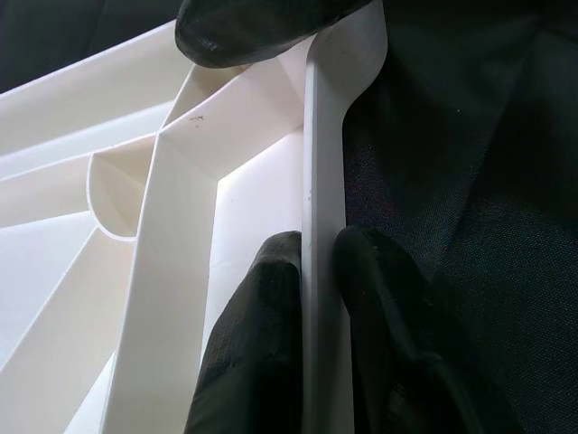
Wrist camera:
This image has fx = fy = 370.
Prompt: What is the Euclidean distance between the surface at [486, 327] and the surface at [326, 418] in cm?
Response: 4.8 cm

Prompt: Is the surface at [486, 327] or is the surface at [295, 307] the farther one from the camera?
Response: The surface at [486, 327]

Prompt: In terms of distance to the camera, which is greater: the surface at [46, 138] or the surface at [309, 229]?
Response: The surface at [46, 138]

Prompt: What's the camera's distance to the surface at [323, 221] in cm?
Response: 9.0 cm

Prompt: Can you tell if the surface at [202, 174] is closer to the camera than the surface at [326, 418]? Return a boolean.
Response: False

